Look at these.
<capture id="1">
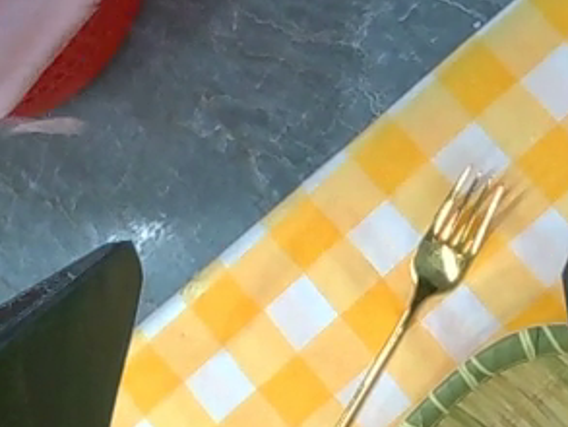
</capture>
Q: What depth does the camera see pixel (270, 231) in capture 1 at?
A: Roughly 355 mm.
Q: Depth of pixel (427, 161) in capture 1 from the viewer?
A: Roughly 333 mm.
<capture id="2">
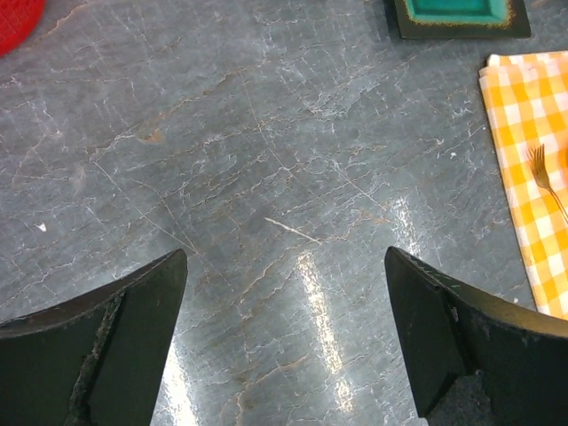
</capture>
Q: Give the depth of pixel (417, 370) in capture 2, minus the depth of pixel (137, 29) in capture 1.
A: -274 mm.
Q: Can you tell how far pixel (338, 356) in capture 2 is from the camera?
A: Roughly 369 mm.
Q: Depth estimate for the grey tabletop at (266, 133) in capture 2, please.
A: Roughly 369 mm.
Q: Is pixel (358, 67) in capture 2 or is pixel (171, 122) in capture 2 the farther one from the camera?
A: Pixel (358, 67) in capture 2.
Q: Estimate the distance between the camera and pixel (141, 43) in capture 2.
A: Roughly 342 mm.
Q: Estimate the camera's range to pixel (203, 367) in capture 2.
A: Roughly 331 mm.
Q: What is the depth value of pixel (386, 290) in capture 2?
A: Roughly 391 mm.
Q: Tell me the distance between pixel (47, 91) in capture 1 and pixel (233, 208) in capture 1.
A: Roughly 105 mm.
